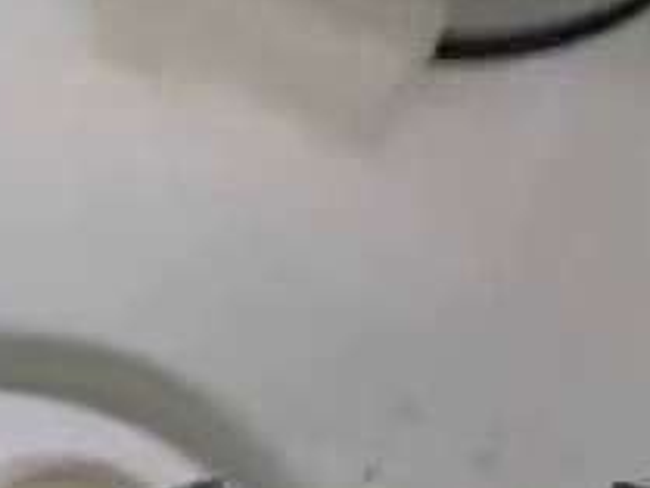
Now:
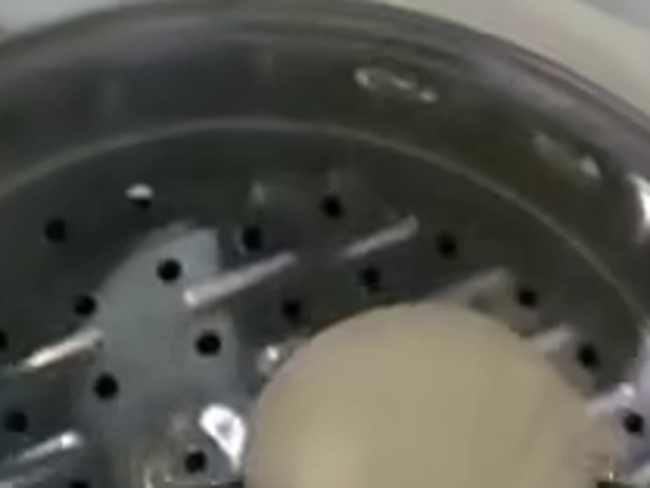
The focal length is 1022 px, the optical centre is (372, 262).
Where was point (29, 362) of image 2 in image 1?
out of view
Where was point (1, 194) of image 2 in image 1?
out of view
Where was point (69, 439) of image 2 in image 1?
out of view
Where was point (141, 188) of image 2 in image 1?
out of view
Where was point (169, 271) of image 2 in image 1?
out of view
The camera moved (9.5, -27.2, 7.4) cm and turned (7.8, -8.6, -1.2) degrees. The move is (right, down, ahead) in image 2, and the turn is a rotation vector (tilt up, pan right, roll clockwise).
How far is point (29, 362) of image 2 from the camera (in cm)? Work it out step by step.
Match in image 1: out of view, so can't triangulate
Depth ≈ 27.6 cm
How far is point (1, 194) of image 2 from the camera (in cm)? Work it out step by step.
Match in image 1: out of view, so can't triangulate
Depth ≈ 27.8 cm
